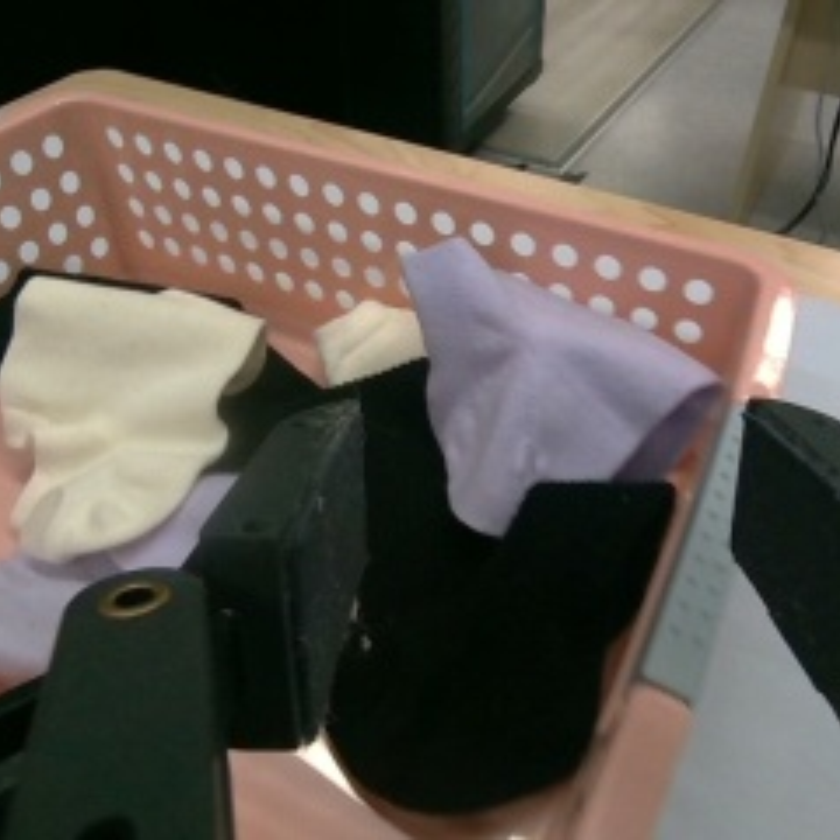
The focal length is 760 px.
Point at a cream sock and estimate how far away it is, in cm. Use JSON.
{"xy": [120, 404], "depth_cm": 25.7}
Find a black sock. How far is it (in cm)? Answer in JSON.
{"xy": [505, 666], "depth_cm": 18.5}
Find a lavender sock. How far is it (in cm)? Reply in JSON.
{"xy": [540, 376], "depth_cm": 21.5}
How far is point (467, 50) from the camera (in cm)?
153.4
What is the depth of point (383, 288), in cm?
29.3
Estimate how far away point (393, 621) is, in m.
0.199
